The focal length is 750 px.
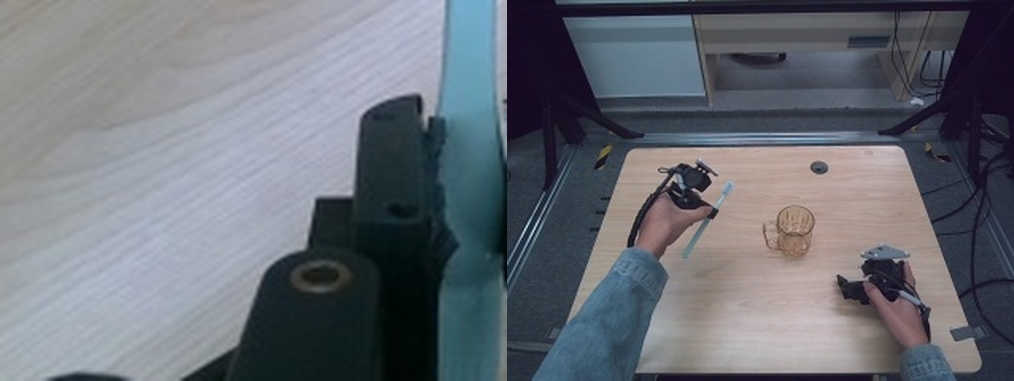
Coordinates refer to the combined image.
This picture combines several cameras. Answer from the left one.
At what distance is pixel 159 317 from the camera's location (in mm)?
226

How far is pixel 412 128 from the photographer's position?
3.71 inches

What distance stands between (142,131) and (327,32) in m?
0.063

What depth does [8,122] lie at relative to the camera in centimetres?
23.7

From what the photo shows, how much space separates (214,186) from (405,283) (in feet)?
0.492

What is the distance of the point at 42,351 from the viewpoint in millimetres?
231

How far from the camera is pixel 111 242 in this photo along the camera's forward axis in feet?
0.753

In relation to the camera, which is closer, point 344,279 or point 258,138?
point 344,279

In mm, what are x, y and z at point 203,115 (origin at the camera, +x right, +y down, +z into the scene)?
(-14, -23, 227)

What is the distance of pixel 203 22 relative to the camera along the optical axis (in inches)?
9.02

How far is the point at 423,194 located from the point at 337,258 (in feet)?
0.043

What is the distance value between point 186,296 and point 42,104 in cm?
7.2

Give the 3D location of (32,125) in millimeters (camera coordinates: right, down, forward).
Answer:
(-64, -20, 236)

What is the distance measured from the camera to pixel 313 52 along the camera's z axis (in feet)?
0.731

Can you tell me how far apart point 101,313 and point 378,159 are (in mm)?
156

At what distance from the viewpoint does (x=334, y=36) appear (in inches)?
8.75

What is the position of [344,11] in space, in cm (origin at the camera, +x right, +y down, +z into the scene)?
(2.8, -5.4, 22.2)

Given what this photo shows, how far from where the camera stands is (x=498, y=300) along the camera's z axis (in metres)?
0.104
